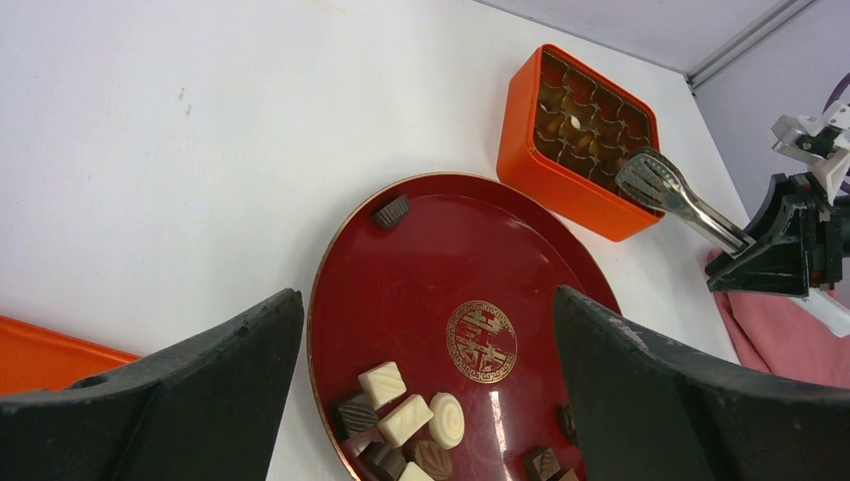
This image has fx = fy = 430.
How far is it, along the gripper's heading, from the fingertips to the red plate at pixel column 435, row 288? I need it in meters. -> About 0.122 m
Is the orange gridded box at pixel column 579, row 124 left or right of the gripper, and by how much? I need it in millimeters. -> 180 mm right
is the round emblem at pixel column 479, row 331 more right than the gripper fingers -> Yes
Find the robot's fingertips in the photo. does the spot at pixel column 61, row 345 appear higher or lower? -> Lower
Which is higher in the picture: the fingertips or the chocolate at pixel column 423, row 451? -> The fingertips
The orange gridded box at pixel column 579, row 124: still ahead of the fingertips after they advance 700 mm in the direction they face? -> No
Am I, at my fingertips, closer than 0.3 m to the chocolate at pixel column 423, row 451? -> Yes
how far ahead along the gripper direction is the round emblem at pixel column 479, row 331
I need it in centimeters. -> About 9.4 cm
